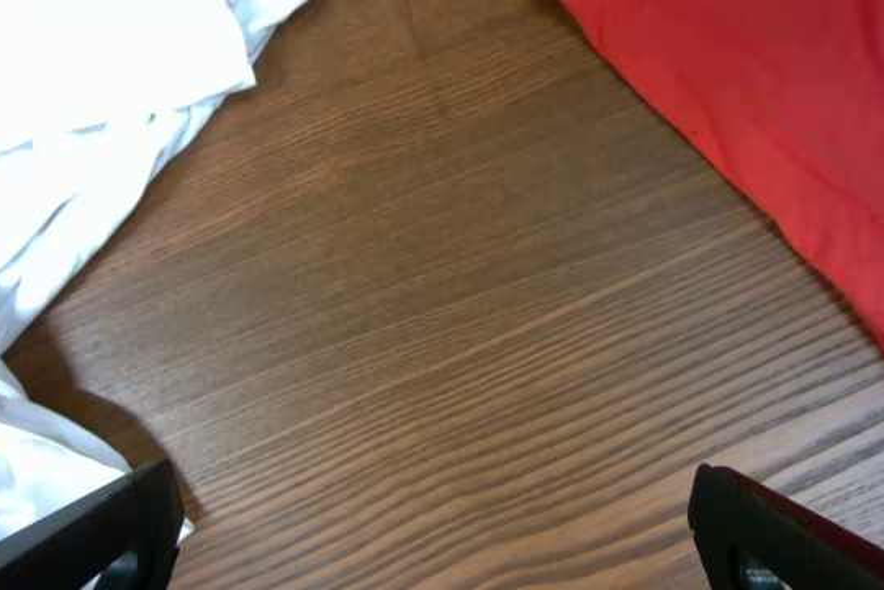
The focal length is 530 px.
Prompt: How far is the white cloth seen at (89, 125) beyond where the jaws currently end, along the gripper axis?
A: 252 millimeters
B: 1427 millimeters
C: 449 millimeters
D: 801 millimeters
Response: A

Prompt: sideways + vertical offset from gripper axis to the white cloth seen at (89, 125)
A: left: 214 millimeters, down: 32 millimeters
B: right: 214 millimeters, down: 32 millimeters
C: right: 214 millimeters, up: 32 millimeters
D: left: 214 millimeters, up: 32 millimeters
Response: D

